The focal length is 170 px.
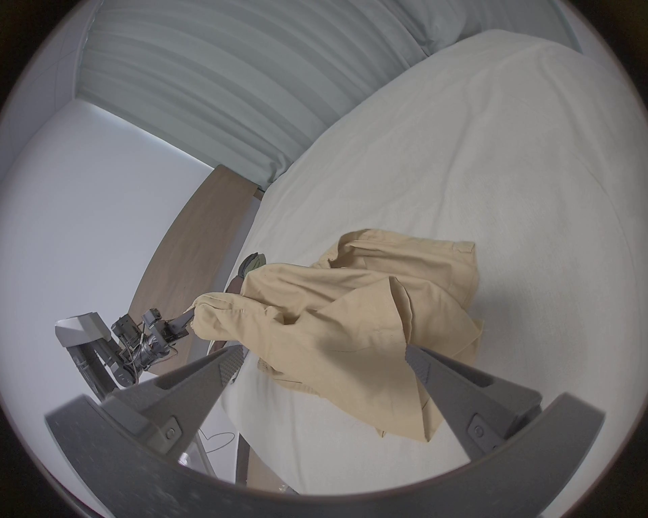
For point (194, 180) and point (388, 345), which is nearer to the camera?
point (388, 345)

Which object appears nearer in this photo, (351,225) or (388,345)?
(388,345)

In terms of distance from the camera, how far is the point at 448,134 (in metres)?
0.23

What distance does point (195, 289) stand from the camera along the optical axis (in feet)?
2.86

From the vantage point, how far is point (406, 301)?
146 mm

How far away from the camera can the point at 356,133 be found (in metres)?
0.56

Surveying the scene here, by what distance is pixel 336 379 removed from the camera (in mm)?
132

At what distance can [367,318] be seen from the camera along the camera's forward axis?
0.474 feet

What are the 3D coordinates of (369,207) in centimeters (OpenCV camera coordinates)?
(8.8, -9.9, 31.9)

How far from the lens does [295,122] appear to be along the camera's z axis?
3.087 feet

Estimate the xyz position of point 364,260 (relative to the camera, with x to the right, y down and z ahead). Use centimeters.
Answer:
(5.9, 0.2, 24.4)

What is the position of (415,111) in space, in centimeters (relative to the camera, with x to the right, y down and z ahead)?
(24.4, -38.8, 33.9)

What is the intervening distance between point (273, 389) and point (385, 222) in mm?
382

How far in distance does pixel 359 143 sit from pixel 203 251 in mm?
1042

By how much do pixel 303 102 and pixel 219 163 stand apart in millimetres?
811

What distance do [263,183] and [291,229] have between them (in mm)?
990

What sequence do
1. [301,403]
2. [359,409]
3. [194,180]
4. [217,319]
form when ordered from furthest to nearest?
[194,180] → [217,319] → [301,403] → [359,409]

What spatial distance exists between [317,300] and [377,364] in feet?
0.38

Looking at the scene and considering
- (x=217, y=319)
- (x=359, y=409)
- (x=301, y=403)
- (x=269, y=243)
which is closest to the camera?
(x=359, y=409)

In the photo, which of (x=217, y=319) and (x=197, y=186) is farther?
(x=197, y=186)

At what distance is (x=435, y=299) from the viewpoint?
0.464 feet

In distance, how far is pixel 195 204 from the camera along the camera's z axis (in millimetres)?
1013

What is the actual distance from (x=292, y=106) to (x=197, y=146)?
0.80 m
